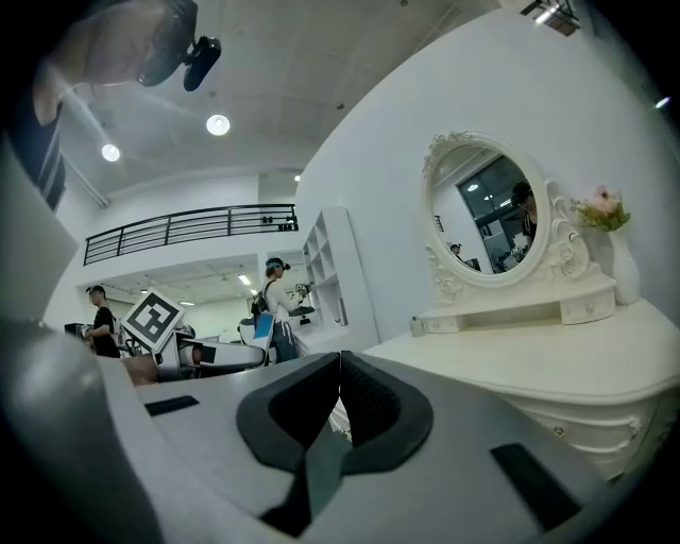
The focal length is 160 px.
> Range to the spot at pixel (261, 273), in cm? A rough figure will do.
295 centimeters
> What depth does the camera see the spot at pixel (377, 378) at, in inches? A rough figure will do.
3 inches
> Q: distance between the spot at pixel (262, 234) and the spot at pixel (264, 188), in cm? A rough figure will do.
187 centimeters
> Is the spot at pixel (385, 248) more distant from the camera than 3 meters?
no
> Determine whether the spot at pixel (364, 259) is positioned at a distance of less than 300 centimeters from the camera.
yes
